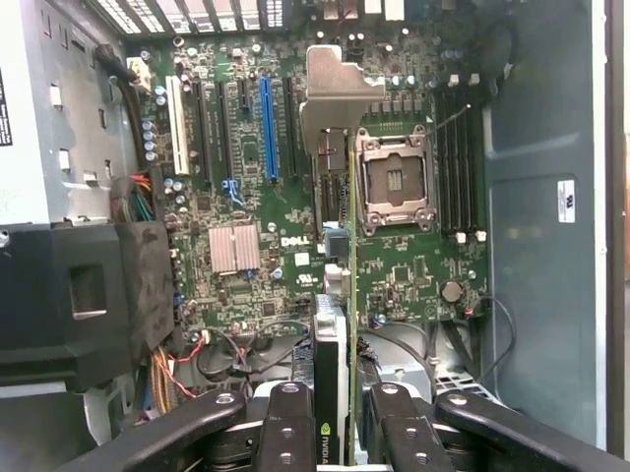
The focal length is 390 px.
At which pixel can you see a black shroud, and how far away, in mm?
(90, 296), 233 mm

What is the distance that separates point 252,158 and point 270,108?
0.05 m

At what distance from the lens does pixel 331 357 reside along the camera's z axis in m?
0.13

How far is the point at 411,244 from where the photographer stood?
1.250 ft

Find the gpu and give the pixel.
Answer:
(334, 344)

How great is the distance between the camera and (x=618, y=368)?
0.805 ft

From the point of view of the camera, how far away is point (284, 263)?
1.224 feet

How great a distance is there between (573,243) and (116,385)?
33.9 centimetres

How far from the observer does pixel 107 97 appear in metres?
0.30

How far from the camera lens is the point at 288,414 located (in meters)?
0.09

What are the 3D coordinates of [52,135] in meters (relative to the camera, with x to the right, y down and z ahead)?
(-0.155, -0.062, 0.227)

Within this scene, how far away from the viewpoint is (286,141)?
1.183 ft

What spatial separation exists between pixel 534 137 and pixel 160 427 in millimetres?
329

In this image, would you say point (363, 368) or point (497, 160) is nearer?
point (363, 368)

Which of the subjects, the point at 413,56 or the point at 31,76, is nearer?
the point at 31,76

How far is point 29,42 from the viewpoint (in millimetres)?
213

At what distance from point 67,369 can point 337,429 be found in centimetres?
18.5

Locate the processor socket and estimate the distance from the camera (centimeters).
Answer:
(396, 181), 37.2 centimeters

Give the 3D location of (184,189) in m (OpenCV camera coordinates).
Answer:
(-0.120, -0.048, 0.359)
